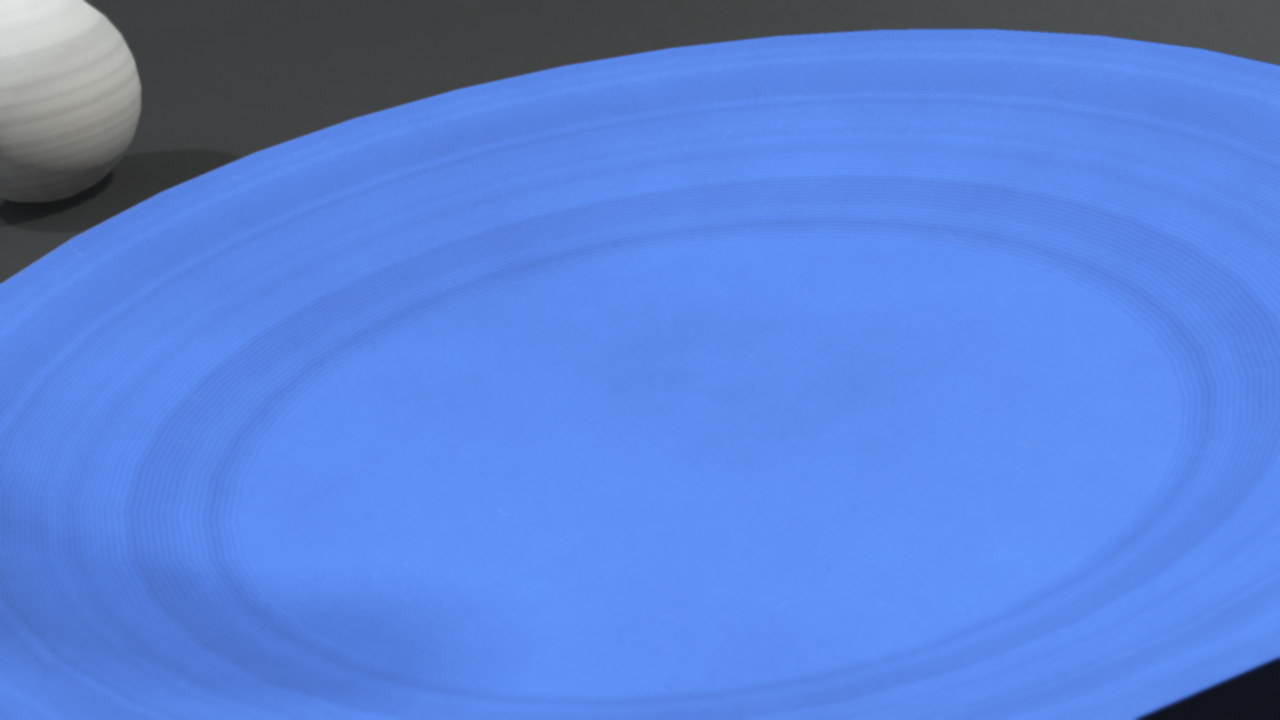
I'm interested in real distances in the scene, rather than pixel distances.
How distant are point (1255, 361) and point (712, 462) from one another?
0.073 metres

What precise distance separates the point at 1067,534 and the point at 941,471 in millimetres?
23

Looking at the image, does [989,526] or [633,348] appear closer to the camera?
[989,526]

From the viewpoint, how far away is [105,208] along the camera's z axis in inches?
16.96

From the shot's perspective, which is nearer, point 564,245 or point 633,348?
point 633,348

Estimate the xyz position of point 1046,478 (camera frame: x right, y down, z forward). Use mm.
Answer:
(51, 15, 274)

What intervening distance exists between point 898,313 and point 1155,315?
38 millimetres

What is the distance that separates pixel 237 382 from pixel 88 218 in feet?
0.375

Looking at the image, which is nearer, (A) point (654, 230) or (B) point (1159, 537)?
(B) point (1159, 537)

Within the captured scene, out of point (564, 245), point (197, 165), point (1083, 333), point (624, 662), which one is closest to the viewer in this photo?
point (624, 662)

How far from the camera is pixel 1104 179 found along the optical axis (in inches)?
13.42

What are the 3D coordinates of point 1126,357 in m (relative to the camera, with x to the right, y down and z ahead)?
(0.067, 0.000, 0.301)

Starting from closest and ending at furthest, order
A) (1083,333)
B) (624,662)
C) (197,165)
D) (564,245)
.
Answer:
(624,662), (1083,333), (564,245), (197,165)

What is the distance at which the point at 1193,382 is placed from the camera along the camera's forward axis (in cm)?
29.0

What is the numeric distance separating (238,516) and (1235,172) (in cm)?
15.5

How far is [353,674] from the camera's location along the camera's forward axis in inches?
9.93

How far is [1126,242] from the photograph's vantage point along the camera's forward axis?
1.073 feet

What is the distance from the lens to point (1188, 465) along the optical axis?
0.885 ft

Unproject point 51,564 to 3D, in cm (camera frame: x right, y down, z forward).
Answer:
(-7.3, 2.6, 27.2)

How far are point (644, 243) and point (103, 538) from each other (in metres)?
0.114

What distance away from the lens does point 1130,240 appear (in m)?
0.327

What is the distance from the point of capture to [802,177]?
36.6cm

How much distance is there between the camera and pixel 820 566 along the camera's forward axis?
0.862 feet
